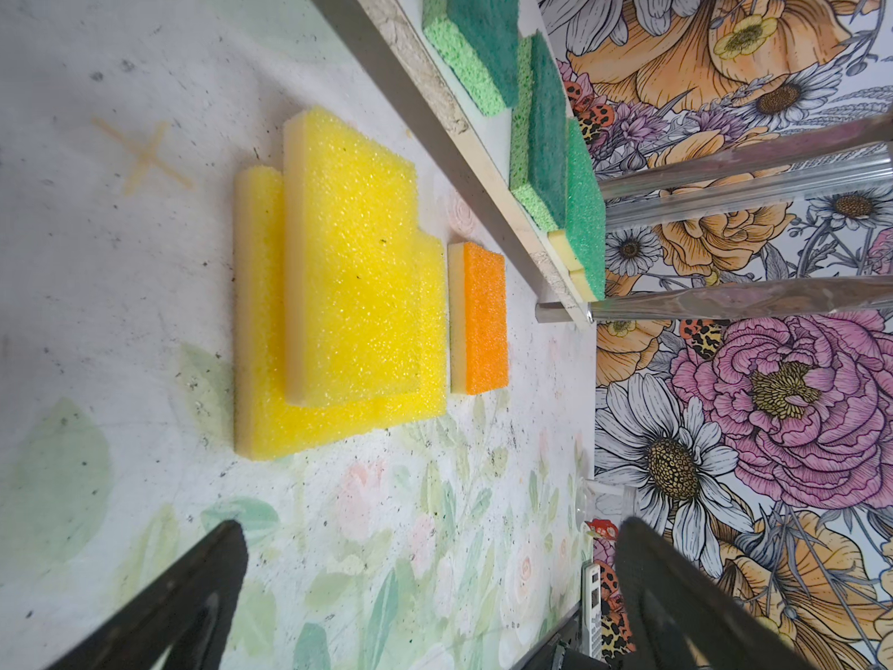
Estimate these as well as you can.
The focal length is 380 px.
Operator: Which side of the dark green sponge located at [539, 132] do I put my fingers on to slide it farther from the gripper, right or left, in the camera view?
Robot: left
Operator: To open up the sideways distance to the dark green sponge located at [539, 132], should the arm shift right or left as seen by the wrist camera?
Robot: left
